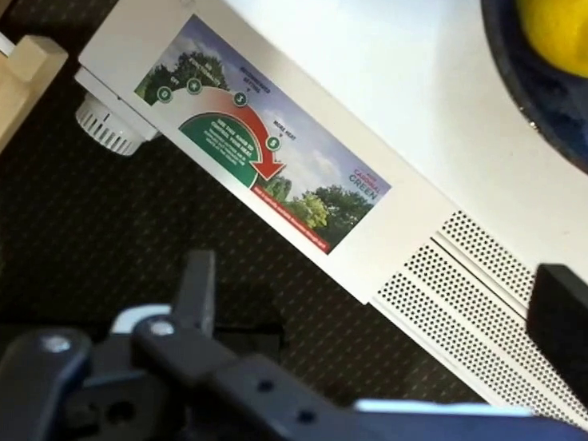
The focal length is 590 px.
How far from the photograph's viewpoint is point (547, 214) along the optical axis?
0.293 metres

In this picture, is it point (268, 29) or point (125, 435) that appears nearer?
point (125, 435)

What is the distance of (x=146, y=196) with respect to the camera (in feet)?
3.577

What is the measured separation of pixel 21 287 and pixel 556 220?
3.635ft

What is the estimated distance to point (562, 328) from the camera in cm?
14.7

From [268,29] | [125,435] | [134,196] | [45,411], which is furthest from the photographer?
[134,196]

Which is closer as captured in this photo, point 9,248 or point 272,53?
point 272,53

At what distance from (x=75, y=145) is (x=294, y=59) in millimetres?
893

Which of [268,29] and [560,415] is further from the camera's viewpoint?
[560,415]

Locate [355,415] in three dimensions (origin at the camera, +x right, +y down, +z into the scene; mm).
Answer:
(9, 29, 88)

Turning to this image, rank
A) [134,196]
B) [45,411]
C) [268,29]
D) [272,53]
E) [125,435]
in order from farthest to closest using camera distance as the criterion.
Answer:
1. [134,196]
2. [272,53]
3. [268,29]
4. [125,435]
5. [45,411]

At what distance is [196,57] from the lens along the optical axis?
0.443 meters

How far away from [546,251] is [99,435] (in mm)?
249

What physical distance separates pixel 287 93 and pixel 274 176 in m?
0.065

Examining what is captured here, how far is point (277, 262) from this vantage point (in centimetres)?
110.8

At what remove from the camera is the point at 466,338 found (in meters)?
0.499

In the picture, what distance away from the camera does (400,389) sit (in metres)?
1.173

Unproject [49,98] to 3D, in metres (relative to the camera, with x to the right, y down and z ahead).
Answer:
(-0.447, -0.223, 1.048)

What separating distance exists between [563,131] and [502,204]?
6.4 cm

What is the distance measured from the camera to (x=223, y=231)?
1098mm

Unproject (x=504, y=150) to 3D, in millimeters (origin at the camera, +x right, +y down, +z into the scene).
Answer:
(101, -34, 285)

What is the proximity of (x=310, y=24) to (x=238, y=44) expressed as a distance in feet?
0.583

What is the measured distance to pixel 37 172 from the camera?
1.089 meters
